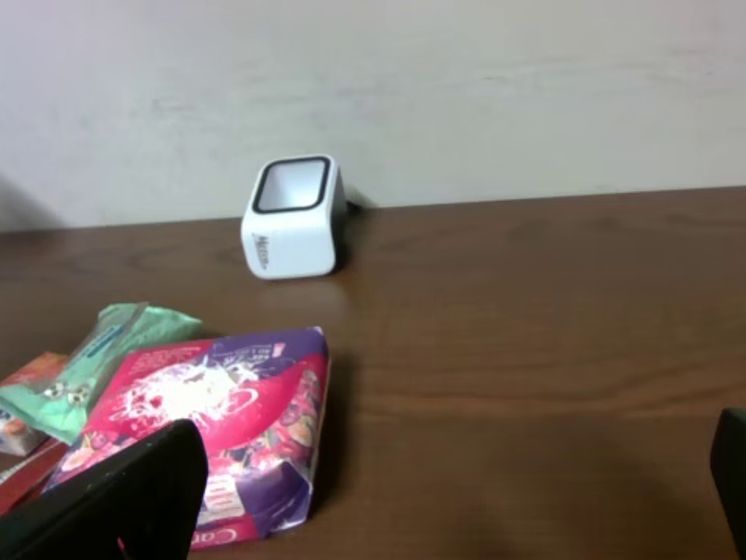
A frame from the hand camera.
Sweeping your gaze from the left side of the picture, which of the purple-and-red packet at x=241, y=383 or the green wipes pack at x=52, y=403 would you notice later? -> the purple-and-red packet
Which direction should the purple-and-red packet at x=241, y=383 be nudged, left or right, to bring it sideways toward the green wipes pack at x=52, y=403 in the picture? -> left
